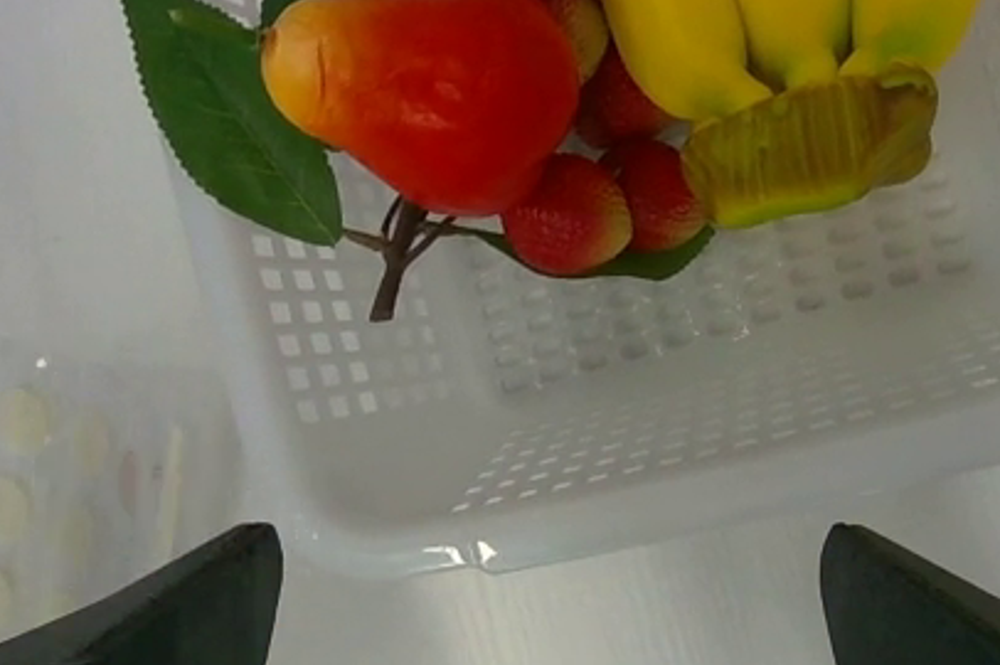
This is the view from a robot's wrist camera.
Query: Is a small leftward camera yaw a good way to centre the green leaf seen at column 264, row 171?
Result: yes
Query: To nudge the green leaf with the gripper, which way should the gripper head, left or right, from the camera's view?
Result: left
